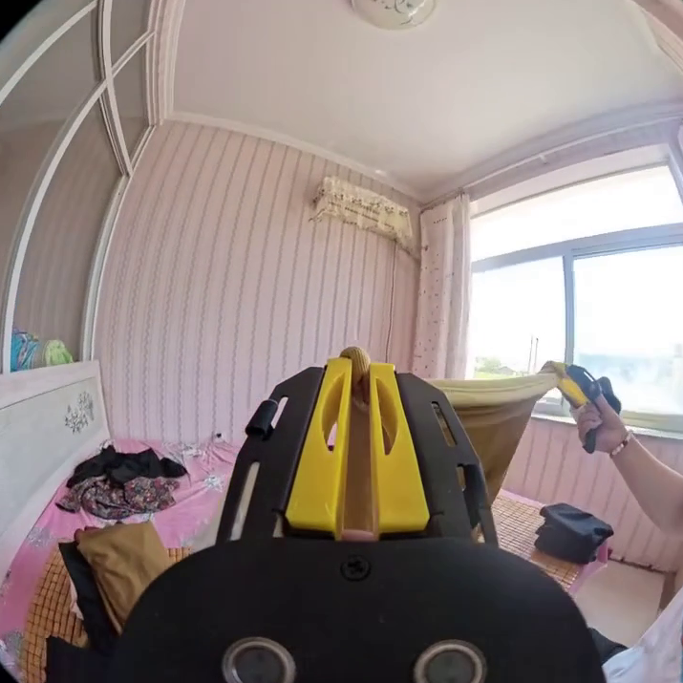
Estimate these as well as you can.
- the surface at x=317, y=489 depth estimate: 65 mm
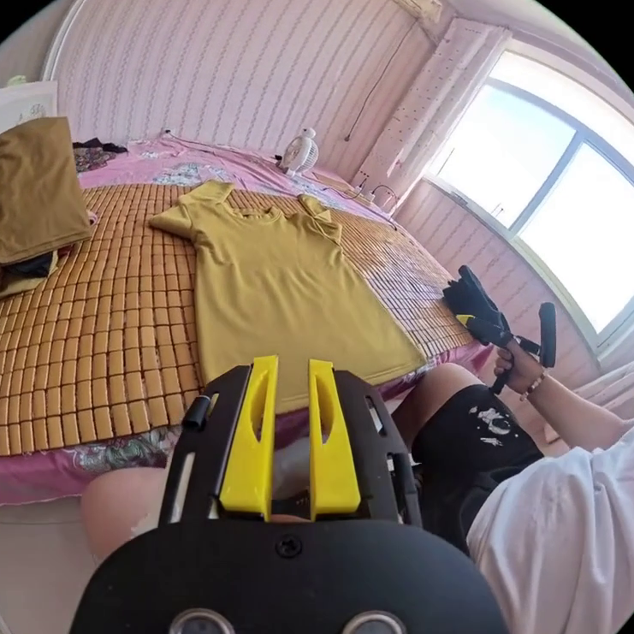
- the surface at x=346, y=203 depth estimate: 1273 mm
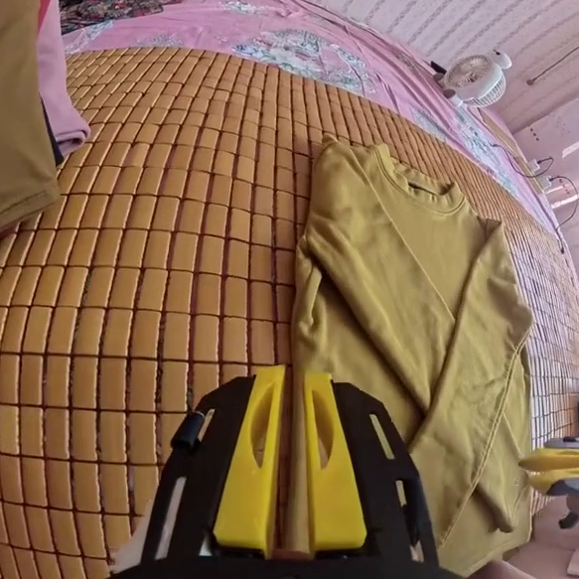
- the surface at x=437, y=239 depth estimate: 371 mm
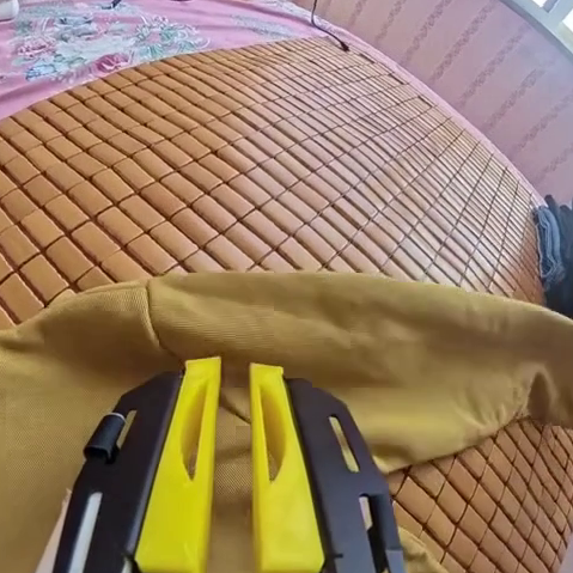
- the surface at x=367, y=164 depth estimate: 405 mm
